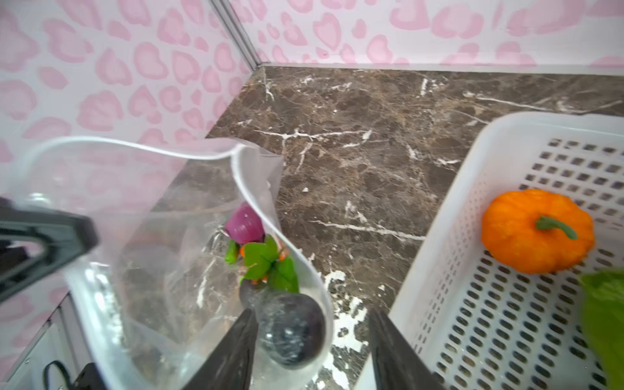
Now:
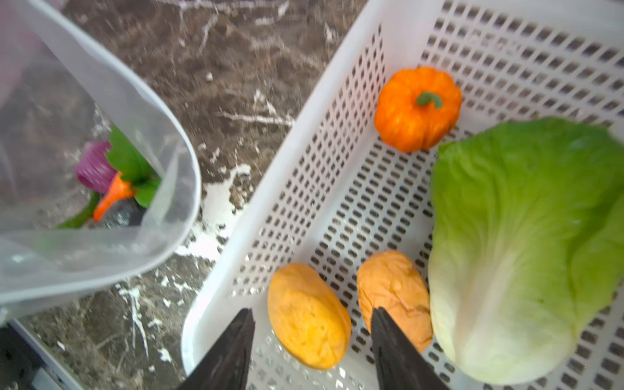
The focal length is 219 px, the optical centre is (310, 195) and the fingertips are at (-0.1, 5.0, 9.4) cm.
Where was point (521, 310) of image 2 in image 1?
out of view
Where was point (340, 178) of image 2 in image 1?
[448, 296]
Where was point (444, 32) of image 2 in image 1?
[552, 161]
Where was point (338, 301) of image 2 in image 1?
out of view
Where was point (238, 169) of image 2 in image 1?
[333, 275]
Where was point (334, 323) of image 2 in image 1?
out of view
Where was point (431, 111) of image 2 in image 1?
[560, 238]
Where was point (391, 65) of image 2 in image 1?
[494, 187]
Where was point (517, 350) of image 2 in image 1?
out of view
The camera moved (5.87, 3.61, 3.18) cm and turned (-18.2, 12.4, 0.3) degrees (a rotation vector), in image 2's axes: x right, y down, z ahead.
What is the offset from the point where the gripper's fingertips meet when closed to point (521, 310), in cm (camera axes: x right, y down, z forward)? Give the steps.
Same point in image 1: out of view, so can't triangulate
Estimated depth: about 13.6 cm
Right of the camera: about 13.2 cm
Down from the camera: about 6.7 cm
From the fingertips = (right, down, depth) - fingertips = (13.2, 6.7, 13.6) - (-0.1, 5.0, 9.4) = (13.3, 1.7, 4.2) cm
Would the fingertips close on that exact spot? no
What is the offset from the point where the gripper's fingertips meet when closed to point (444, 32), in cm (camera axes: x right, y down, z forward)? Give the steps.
Same point in image 1: (552, 161)
Lens distortion: small, but non-square pixels can throw off triangulation
Estimated depth: about 19.7 cm
Right of the camera: about 12.1 cm
Down from the camera: about -13.7 cm
From the fingertips = (right, down, depth) - fingertips = (12.1, -13.7, 19.7) - (-0.1, 5.0, 9.4) = (12.2, -18.7, 10.3) cm
Would the fingertips close on that exact spot? no
